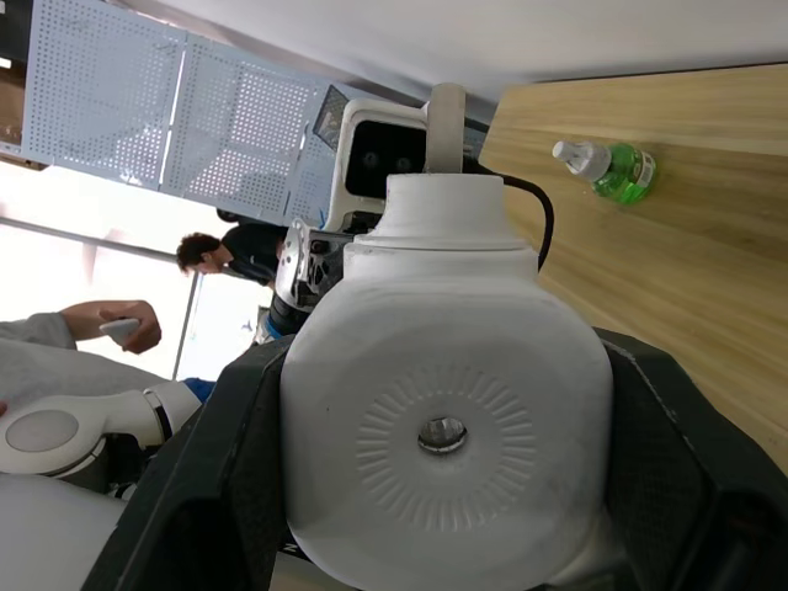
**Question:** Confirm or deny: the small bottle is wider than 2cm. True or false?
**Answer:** true

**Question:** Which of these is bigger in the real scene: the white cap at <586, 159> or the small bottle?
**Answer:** the small bottle

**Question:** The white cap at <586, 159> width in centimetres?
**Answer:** about 2.6cm

